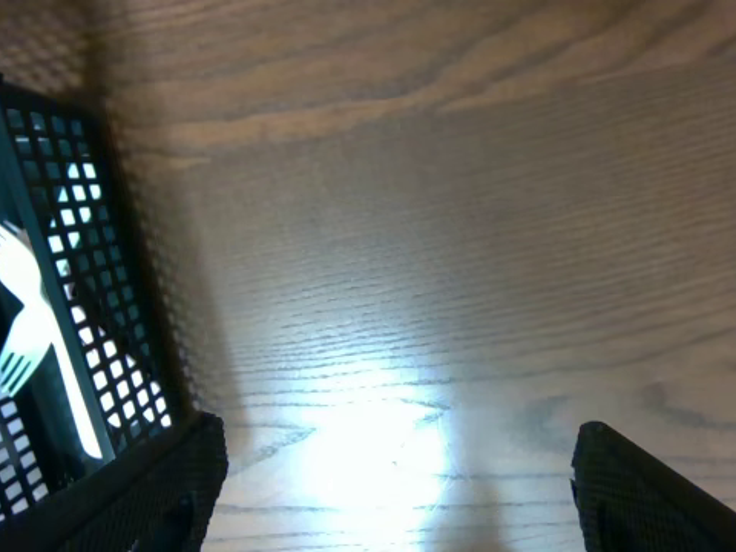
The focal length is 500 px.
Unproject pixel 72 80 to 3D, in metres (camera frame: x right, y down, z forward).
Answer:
(-0.177, -0.118, 0.308)

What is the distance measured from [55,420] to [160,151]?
0.653 ft

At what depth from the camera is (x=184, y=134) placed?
30.4 centimetres

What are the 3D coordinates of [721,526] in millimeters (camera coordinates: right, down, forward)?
(43, 30, 57)

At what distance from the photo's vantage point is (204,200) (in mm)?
311

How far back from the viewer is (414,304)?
304 millimetres

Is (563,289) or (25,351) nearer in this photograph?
(563,289)

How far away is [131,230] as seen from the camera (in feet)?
1.051

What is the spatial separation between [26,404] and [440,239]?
29.6cm

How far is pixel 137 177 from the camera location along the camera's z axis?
0.314 m

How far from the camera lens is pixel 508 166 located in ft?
0.911

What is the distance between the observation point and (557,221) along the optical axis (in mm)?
280

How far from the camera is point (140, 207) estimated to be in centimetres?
31.8

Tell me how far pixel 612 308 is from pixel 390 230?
5.48 inches

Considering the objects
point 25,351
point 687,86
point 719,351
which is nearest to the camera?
point 687,86

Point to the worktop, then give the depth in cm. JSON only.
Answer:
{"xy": [523, 230], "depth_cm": 28.4}

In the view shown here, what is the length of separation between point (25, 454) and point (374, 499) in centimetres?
23.3

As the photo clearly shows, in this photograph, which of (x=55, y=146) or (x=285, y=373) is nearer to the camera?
(x=55, y=146)
